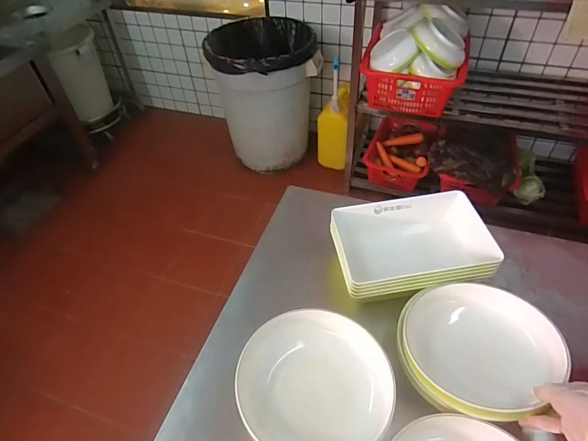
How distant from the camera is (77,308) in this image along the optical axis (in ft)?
6.064

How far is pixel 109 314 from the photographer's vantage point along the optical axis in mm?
1826

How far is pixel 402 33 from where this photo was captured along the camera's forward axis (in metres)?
1.578

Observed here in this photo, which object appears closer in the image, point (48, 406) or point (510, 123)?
point (48, 406)

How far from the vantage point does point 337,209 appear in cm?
84.8

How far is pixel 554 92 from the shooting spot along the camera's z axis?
1868 millimetres

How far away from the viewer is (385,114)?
232.4 cm

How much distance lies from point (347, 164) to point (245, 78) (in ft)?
2.137

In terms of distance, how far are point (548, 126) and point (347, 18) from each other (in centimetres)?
115.1

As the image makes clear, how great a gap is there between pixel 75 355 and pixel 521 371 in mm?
1696

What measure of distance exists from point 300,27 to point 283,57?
1.193ft

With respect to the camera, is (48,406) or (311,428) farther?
(48,406)

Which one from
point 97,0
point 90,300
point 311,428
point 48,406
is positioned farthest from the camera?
point 97,0

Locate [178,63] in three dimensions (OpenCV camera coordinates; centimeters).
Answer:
(-75.8, -102.8, 255.5)

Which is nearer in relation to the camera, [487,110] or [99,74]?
[487,110]

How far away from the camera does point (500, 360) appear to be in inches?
26.05

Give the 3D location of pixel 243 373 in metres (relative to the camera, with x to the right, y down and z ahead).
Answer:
(-0.080, 0.242, 0.614)

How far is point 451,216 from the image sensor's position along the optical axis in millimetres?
832

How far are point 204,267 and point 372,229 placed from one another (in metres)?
1.323

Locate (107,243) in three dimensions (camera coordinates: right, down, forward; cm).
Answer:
(-101.5, 12.6, 211.8)

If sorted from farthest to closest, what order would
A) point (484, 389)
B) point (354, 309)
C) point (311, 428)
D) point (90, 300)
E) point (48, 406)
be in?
point (90, 300) → point (48, 406) → point (354, 309) → point (484, 389) → point (311, 428)

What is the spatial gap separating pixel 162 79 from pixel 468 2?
6.269 feet

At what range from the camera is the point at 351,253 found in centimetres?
84.1
